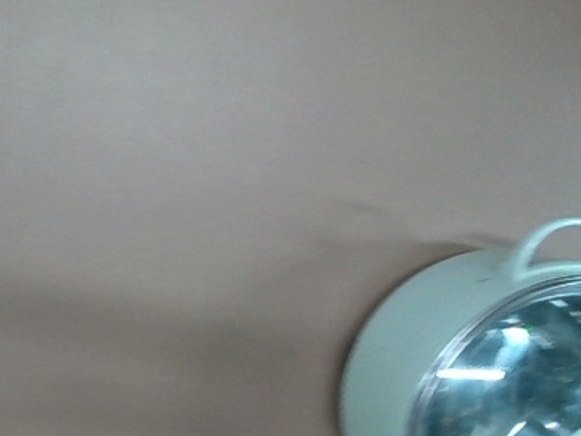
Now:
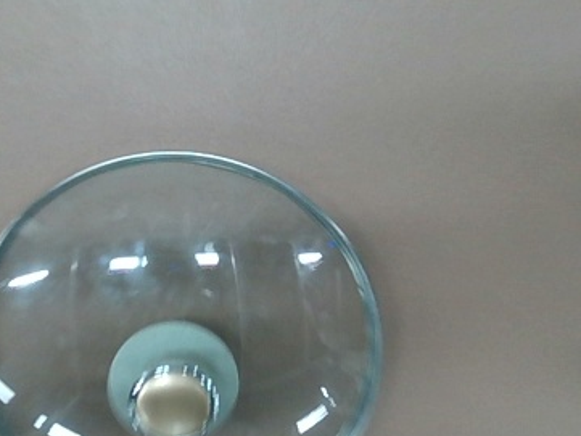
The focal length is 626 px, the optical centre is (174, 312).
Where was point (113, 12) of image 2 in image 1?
out of view
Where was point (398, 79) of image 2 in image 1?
[111, 226]
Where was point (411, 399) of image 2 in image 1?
out of view
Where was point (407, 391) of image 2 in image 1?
[80, 431]
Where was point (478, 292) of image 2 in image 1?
[138, 375]
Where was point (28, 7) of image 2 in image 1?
out of view
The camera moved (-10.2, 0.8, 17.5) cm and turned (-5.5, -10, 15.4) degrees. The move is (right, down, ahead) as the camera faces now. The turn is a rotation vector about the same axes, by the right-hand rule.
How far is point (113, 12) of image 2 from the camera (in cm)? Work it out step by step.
Match in image 1: out of view, so can't triangulate
Depth by eye ≈ 31.1 cm
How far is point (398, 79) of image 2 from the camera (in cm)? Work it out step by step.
Match in image 1: (111, 226)
Lens distortion: small
With the camera's turn undone = (111, 226) rotated by (5.5, 10, -15.4) degrees = (190, 171)
Disparity in x = 190 - 398 = -208 px
Pixels from centre = 190 - 174 = 16 px
Depth = (focal length * move right - pixels from centre * move ahead) / disparity = (626 * (-10.2) - 16 * 17.5) / (-208) = (-6385.2 - 280) / (-208) = -6665.2 / (-208) = 32.0 cm
